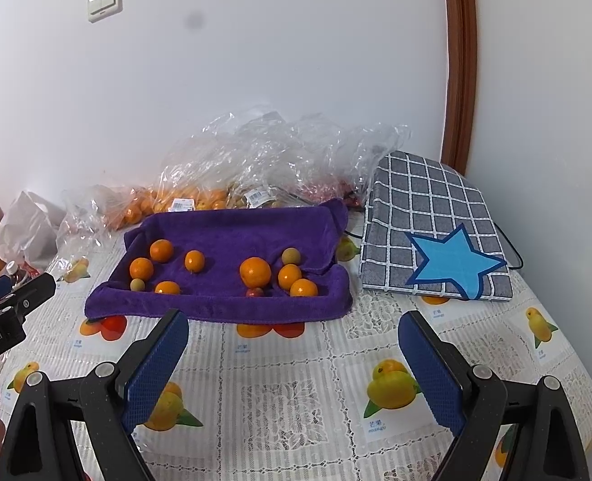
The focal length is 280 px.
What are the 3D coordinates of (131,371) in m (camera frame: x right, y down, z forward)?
(-0.051, 0.041, 0.069)

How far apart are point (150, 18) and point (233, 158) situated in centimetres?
38.9

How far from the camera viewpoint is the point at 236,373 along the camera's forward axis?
0.907 feet

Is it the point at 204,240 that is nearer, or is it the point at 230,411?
the point at 230,411

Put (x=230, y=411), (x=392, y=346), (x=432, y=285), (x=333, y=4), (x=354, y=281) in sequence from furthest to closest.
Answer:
1. (x=333, y=4)
2. (x=354, y=281)
3. (x=432, y=285)
4. (x=392, y=346)
5. (x=230, y=411)

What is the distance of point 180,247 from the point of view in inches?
17.96

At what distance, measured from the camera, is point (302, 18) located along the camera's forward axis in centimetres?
44.6

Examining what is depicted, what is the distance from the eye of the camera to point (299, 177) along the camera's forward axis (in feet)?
1.740

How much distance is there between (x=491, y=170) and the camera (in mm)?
513

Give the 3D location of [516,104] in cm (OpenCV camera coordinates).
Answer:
(44.6, -27.1, 38.0)

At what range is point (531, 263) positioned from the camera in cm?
40.6

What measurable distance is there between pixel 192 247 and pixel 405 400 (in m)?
0.391

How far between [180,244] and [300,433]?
14.33 inches

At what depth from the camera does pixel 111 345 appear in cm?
29.3

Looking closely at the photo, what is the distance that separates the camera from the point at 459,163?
0.611 meters

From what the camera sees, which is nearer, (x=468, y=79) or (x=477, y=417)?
(x=477, y=417)

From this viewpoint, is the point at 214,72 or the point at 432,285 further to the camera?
the point at 214,72

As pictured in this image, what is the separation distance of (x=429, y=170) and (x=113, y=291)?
58.8 centimetres

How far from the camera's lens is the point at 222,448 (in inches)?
8.04

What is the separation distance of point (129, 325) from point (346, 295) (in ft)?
0.974

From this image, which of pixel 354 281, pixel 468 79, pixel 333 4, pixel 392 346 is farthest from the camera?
pixel 468 79

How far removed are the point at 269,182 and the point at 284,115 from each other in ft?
0.558

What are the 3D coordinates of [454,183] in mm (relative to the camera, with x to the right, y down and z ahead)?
(314, -111, 482)
